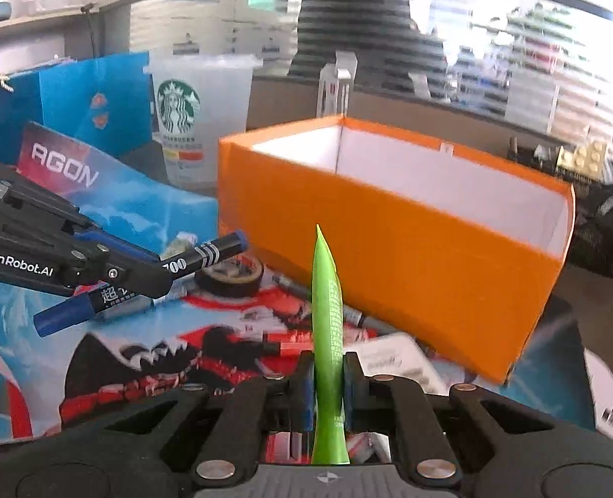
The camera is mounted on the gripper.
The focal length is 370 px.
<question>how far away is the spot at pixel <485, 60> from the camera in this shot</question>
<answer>Depth: 44.5 cm.</answer>
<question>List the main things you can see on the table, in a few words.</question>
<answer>open box, plastic cup, markers, roll of tape</answer>
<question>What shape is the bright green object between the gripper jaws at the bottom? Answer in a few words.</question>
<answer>long and thin, with a pointed tip</answer>
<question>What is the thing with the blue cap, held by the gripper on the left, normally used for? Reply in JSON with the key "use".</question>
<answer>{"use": "writing or drawing"}</answer>
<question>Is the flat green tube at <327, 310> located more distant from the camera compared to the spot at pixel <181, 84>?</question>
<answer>No.</answer>
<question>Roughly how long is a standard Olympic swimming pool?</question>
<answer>An Olympic swimming pool is 50 metres long.</answer>
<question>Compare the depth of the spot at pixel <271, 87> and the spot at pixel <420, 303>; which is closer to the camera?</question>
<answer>The nearer one is the spot at pixel <420, 303>.</answer>
